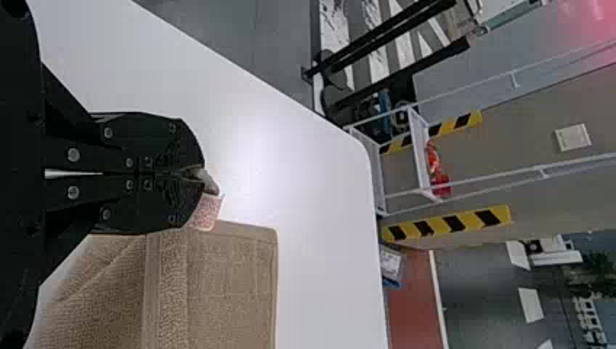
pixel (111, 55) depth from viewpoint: 0.30 meters.
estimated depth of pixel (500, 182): 1.74 meters.
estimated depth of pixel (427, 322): 2.45 meters.
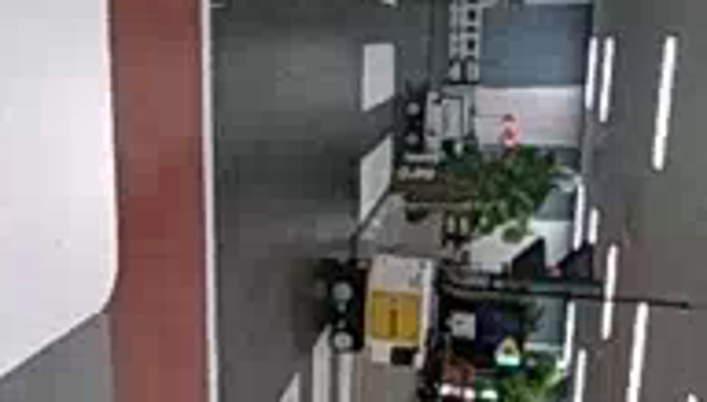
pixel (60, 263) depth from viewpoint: 0.53 meters.
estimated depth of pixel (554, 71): 15.51 meters.
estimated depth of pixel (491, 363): 13.94 meters.
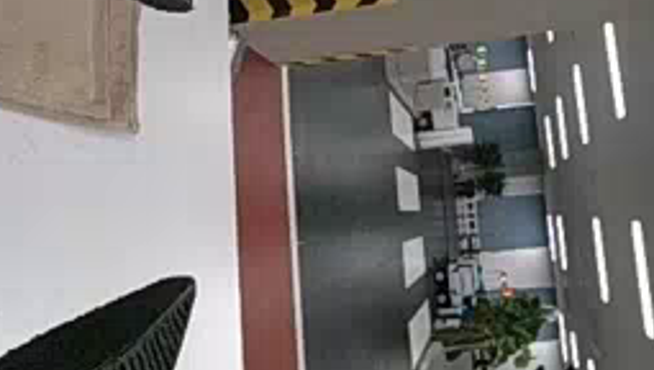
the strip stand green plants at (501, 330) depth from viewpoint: 8.73 meters.
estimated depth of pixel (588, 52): 7.43 meters.
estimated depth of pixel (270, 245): 2.97 meters.
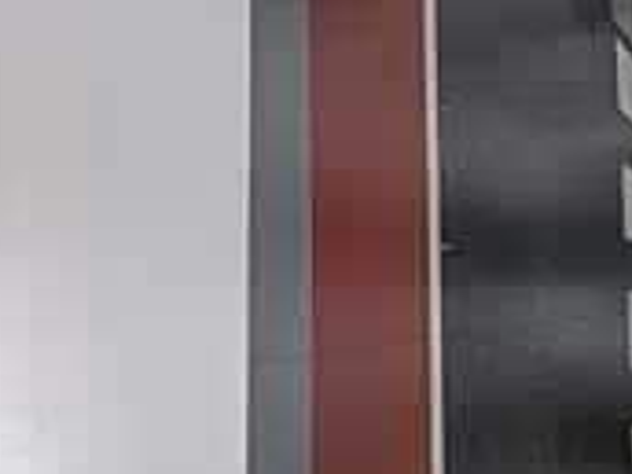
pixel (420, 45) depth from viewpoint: 3.01 meters.
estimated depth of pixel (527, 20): 4.31 meters.
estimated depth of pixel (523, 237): 4.07 meters.
